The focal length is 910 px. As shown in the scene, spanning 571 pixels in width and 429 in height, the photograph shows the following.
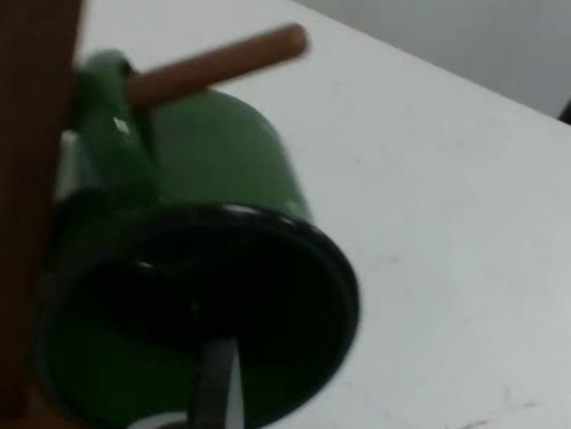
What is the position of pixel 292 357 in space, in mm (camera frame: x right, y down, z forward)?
(2, 45, 287)

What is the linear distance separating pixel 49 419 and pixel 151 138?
0.400ft

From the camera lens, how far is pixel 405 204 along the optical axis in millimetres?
481

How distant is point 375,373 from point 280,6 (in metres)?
0.288

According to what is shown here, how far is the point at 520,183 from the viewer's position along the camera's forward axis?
1.714ft

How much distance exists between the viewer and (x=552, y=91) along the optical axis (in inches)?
39.98

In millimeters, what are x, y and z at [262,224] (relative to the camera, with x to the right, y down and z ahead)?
(-6, 3, 233)

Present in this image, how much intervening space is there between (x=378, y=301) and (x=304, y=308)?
0.142 metres

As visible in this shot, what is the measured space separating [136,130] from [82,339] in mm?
79

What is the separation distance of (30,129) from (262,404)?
0.113 metres

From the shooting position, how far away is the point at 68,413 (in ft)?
0.835

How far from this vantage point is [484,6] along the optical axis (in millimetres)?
978

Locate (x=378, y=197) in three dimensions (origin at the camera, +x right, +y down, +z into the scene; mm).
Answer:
(49, -9, 479)

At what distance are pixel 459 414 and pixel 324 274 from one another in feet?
0.522

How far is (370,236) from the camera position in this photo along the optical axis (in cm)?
45.5

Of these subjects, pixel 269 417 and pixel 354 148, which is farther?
pixel 354 148

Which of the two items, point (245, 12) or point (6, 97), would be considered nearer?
point (6, 97)

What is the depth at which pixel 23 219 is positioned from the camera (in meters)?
0.244

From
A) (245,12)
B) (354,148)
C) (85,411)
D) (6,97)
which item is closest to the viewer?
(6,97)

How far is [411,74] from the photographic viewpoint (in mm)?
575

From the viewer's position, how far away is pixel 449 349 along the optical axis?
0.413 meters

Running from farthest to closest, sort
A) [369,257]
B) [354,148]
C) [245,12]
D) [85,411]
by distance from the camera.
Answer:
1. [245,12]
2. [354,148]
3. [369,257]
4. [85,411]
